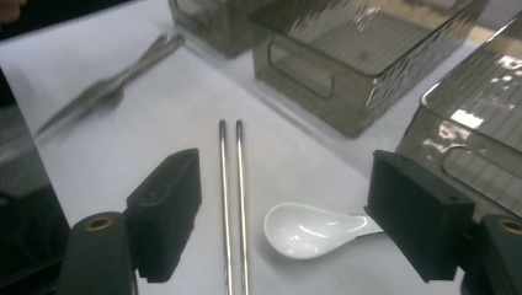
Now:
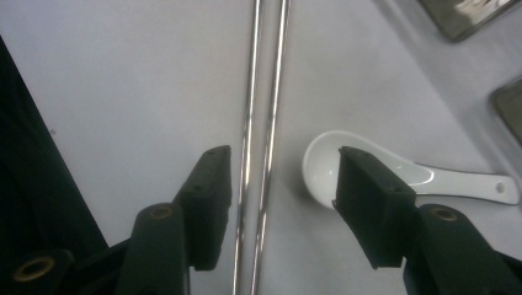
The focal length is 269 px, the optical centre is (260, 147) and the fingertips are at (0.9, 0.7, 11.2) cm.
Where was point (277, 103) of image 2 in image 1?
[244, 198]
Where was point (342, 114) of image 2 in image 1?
[291, 196]
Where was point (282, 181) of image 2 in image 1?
[256, 250]
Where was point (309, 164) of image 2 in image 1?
[269, 228]
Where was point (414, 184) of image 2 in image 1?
[351, 230]
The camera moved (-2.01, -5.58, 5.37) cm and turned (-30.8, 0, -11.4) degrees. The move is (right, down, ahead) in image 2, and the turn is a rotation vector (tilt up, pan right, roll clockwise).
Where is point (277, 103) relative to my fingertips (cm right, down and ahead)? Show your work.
Same point in image 1: (244, 198)
Lens distortion: small
Corrected for the turn = (244, 198) rotated by (30.8, 0, 11.4) degrees = (248, 45)
Shift in y = 45 - 103 = -58 px
Pixels from centre = 45 - 147 = -102 px
Depth = (focal length · move down - pixels from centre · move ahead) / shift = (269 · (-5.58) - (-102) · 5.37) / (-58) = (-1501.02 - (-547.74)) / (-58) = -953.28 / (-58) = 16.4 cm
Right of the camera = (x - centre x) · depth / focal length = (277 - 260) · 16.4 / 269 = 1.0 cm
Down from the camera = (y - centre y) · depth / focal length = (103 - 147) · 16.4 / 269 = -2.7 cm
From the fingertips = (right, down, depth) - fingertips = (1.0, -2.7, 16.4) - (0.9, 0.7, 11.2) = (0.1, -3.4, 5.2) cm
Between the fingers? no
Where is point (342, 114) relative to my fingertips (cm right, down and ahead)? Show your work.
Same point in image 1: (291, 196)
Lens distortion: small
Corrected for the turn = (291, 196) rotated by (30.8, 0, 11.4) degrees = (297, 53)
Shift in y = 53 - 114 = -61 px
Pixels from centre = 53 - 147 = -94 px
Depth = (focal length · move down - pixels from centre · move ahead) / shift = (269 · (-5.58) - (-94) · 5.37) / (-61) = (-1501.02 - (-504.78)) / (-61) = -996.24 / (-61) = 16.3 cm
Right of the camera = (x - centre x) · depth / focal length = (342 - 260) · 16.3 / 269 = 5.0 cm
Down from the camera = (y - centre y) · depth / focal length = (114 - 147) · 16.3 / 269 = -2.0 cm
From the fingertips = (right, down, depth) - fingertips = (5.0, -2.0, 16.3) - (0.9, 0.7, 11.2) = (4.1, -2.7, 5.1) cm
Between the fingers? no
